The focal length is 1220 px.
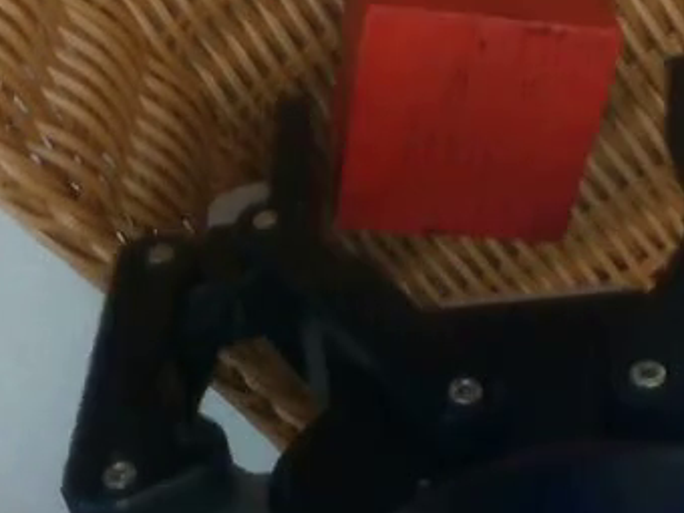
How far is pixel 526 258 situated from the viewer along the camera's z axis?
32.4 cm

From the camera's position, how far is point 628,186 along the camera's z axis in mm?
314

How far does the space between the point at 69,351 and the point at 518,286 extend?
0.130m

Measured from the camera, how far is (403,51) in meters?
0.228

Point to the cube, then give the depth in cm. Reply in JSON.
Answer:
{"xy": [473, 75], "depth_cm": 23.2}

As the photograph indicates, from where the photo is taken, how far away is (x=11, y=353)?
0.352 metres

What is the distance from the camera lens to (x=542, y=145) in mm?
241

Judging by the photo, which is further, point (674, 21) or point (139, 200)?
point (674, 21)

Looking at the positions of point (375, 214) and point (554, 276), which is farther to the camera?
point (554, 276)

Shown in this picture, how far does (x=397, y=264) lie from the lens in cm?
32.4

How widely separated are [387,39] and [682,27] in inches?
3.91

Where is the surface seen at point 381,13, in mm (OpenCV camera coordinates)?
(7, -44, 223)

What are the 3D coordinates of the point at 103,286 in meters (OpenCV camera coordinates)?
(-0.050, 0.006, 0.259)

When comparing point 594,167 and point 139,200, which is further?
point 594,167

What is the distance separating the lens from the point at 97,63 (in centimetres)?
26.9

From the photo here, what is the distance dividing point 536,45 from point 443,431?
0.113m

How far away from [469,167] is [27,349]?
164 millimetres

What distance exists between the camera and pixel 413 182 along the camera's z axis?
0.801ft
